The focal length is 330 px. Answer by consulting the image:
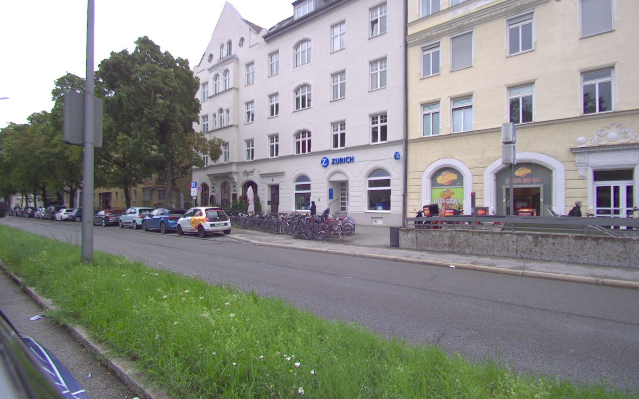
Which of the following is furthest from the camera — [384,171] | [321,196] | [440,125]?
[321,196]

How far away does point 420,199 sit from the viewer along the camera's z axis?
19783mm

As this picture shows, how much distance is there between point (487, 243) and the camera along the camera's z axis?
9730 millimetres

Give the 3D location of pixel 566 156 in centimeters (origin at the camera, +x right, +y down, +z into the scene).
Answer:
(1155, -186, 1523)

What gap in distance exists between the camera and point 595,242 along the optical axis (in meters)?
8.17

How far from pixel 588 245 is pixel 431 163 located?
37.8ft

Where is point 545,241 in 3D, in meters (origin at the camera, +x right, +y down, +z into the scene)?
(6.15, 1.12, 8.82)

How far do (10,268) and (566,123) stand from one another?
805 inches

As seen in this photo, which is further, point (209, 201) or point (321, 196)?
point (209, 201)

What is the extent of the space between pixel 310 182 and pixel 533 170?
14.5m

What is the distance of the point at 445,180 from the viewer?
18985 mm

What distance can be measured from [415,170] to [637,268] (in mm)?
12909

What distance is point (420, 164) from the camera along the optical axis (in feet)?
64.9

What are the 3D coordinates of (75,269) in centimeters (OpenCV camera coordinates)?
(-445, 129, 619)

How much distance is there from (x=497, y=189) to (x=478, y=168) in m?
1.44

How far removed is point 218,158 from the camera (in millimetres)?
26814

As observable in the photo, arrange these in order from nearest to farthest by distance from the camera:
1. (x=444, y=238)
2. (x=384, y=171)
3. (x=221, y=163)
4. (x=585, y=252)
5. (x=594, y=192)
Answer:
(x=585, y=252) → (x=444, y=238) → (x=594, y=192) → (x=384, y=171) → (x=221, y=163)

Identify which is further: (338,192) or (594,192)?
(338,192)

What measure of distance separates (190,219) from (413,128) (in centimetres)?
1392

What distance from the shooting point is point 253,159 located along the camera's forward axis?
3389 cm

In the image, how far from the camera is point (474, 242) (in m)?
9.97

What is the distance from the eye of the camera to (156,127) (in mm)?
29391
